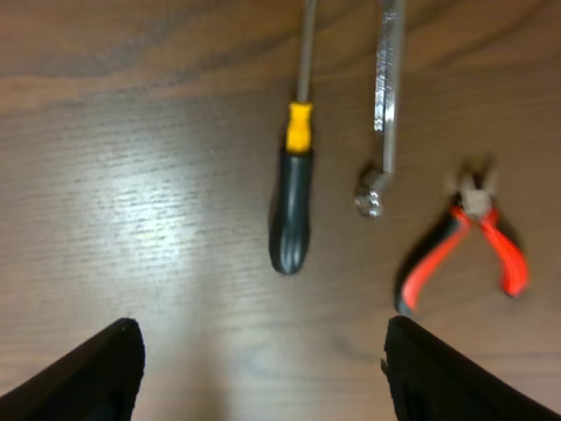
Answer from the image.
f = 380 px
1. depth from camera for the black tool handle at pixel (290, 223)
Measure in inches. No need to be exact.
8 in
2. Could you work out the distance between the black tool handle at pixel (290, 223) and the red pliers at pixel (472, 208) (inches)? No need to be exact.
4 in
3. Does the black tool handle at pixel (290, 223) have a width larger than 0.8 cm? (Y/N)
Y
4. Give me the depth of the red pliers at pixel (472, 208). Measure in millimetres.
217 mm
